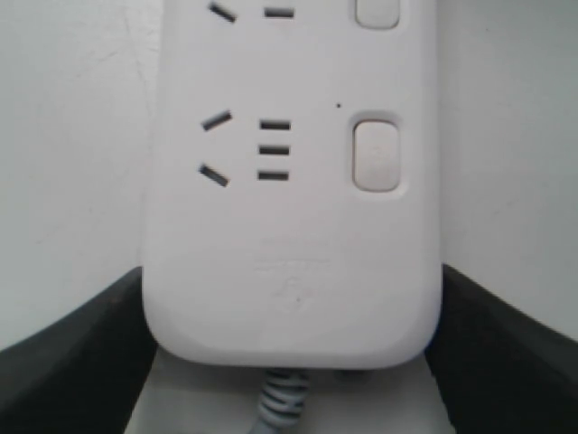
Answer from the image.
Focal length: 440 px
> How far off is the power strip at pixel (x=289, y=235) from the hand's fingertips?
around 1.1 inches
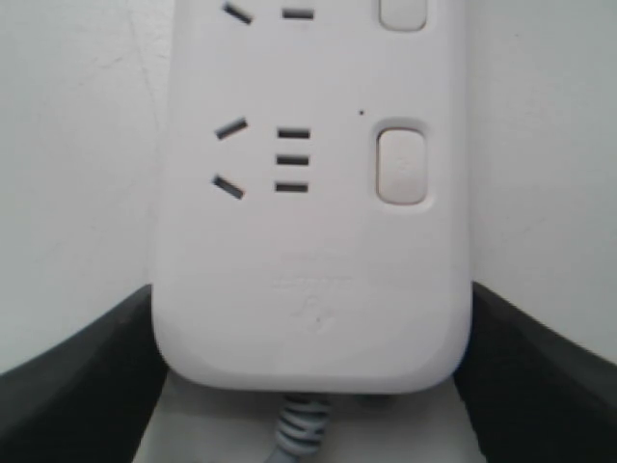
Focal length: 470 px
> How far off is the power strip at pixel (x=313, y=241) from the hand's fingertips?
around 1.2 inches
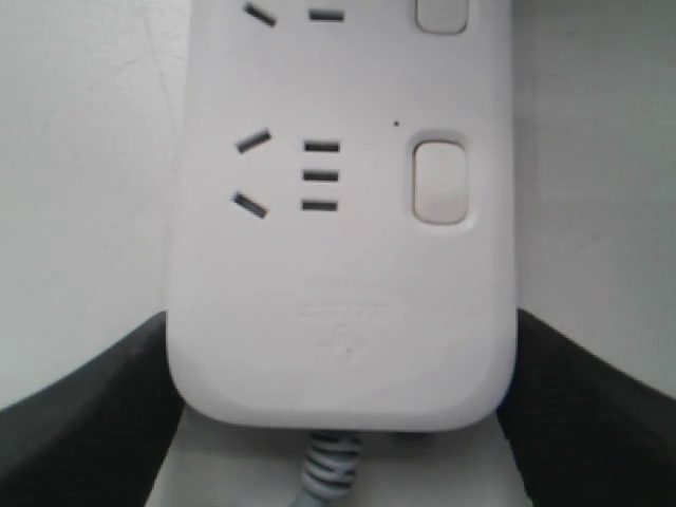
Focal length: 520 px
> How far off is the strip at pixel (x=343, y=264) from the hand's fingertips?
around 1.2 inches
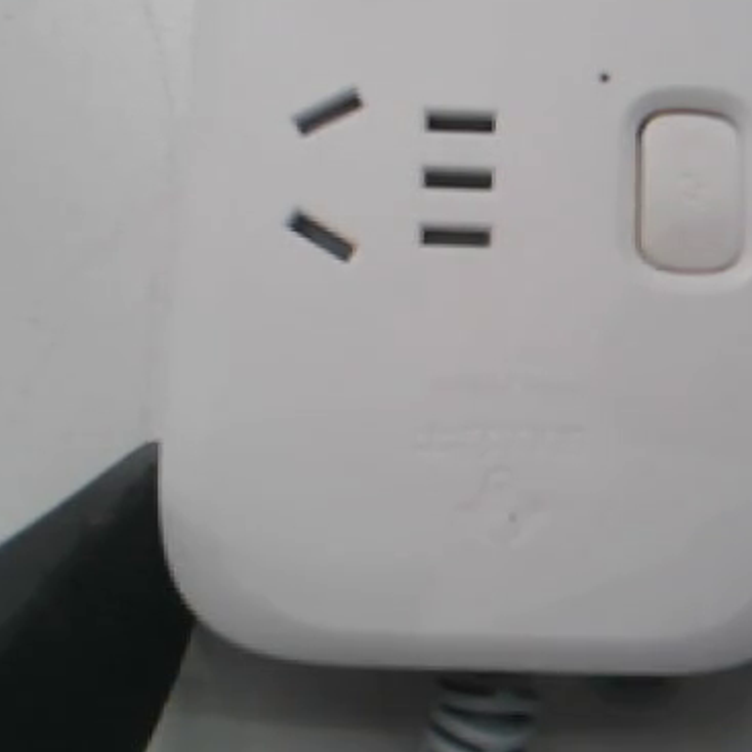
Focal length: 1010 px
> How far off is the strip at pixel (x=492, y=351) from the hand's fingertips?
around 1.2 inches
